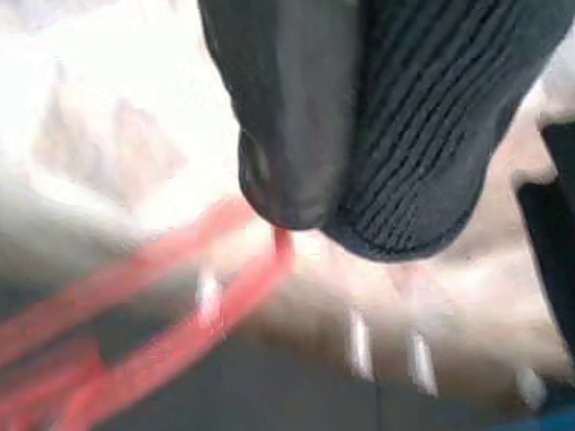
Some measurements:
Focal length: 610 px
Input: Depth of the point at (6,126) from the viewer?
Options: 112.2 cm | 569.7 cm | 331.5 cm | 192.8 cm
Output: 112.2 cm
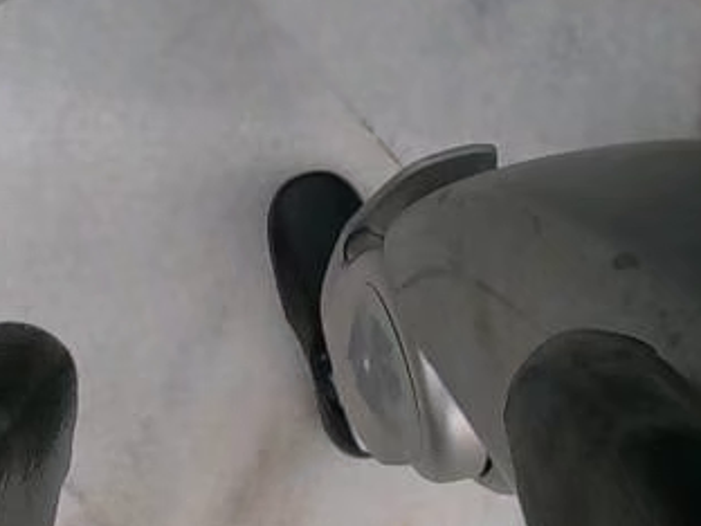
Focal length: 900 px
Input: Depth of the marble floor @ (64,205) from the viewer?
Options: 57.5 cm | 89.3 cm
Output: 57.5 cm
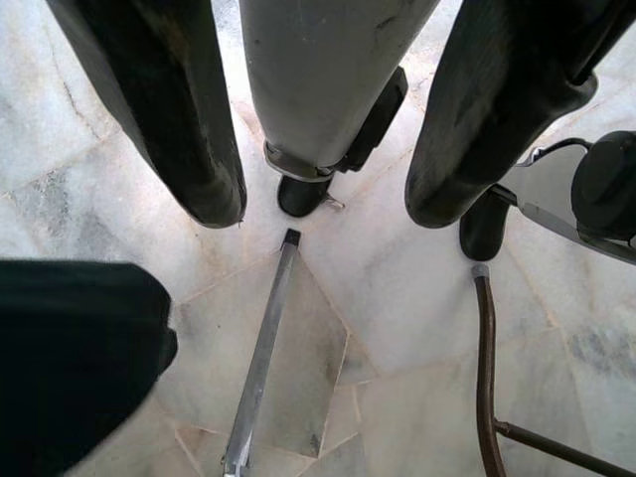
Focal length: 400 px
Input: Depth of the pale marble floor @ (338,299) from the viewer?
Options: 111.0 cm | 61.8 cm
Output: 61.8 cm
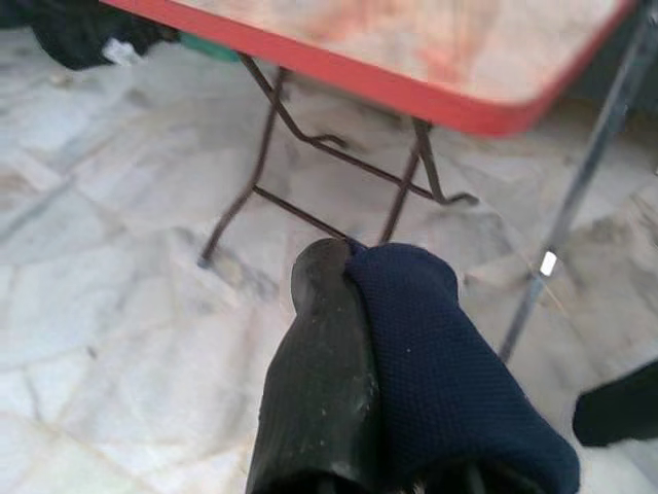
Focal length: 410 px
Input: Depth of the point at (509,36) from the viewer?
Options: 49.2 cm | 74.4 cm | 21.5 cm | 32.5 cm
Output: 21.5 cm
